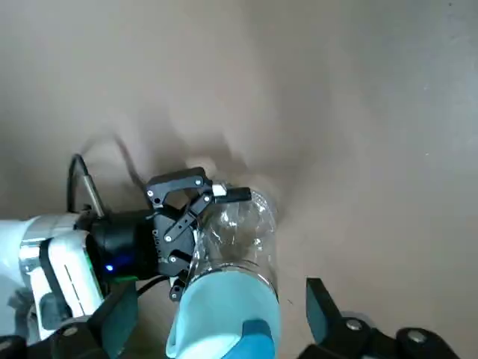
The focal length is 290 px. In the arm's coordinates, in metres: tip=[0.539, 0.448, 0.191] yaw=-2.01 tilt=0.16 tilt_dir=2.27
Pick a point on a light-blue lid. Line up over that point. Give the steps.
Light-blue lid: pixel (224, 318)
Going straight down, the gripper lands at: (241, 199)
Gap right in the image ≈ 0.001 m
Gap up in the image ≈ -0.015 m
Image right, in the arm's axes = (cos(yaw), sin(yaw)) = (cos(-2.01), sin(-2.01)) = (-0.425, -0.905)
Image up, in the arm's axes = (-sin(yaw), cos(yaw)) = (0.905, -0.425)
Move = gap right × image right + gap up × image up = 0.001 × (-0.425, -0.905) + (-0.015) × (0.905, -0.425) = (-0.014, 0.005) m
Goal = tip + move = (0.539, 0.448) + (-0.014, 0.005) = (0.525, 0.453) m
Length of the move = √((-0.014)² + 0.005²) = 0.015 m
Lined up before moving (within 0.02 m)? 0.015 < 0.02, so yes
